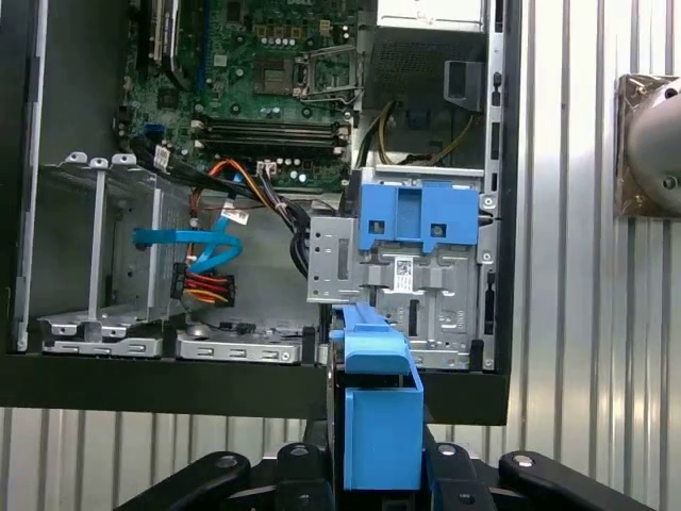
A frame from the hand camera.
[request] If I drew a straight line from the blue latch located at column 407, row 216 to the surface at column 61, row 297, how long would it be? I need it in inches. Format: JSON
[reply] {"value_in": 11.4}
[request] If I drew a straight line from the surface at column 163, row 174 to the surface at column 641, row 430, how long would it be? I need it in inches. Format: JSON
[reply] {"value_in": 22.4}
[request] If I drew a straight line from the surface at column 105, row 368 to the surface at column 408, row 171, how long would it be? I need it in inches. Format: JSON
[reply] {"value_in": 9.6}
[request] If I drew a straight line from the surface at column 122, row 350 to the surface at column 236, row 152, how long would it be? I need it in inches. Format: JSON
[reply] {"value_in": 9.1}
